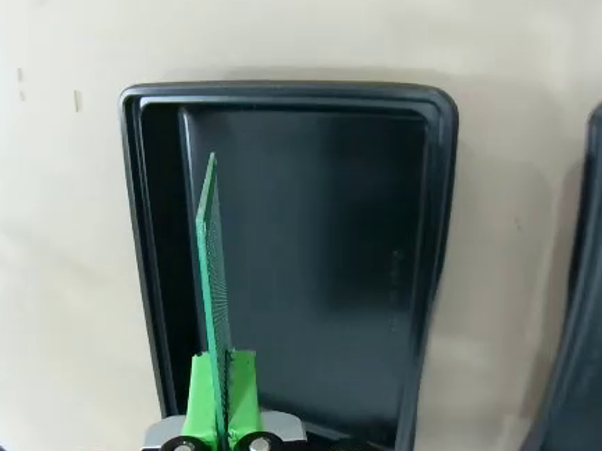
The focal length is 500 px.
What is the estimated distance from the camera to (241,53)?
0.206 meters

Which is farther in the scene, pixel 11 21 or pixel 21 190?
pixel 21 190

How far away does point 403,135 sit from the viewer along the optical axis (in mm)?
186

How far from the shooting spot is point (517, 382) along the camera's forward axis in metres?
0.196

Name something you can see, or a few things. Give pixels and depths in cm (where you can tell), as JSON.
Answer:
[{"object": "tray floor", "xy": [348, 260], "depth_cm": 21.3}, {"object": "BCB", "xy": [212, 246]}]

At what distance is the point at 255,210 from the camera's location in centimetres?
22.5

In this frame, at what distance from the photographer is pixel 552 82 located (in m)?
0.158

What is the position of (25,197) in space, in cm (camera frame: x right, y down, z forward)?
(-18.4, -2.1, 30.2)

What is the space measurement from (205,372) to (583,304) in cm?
12.2

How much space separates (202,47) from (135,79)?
4.4cm

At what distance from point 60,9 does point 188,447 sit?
24.7cm

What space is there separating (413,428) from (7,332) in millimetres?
351

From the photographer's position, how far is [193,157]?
0.230m

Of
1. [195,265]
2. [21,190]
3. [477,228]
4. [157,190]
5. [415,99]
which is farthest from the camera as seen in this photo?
[21,190]

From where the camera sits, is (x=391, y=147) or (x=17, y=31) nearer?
(x=391, y=147)

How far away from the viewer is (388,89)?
156 mm

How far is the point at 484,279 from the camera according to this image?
0.626 ft

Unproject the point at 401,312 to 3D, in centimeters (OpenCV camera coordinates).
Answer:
(4.3, 3.7, 20.9)
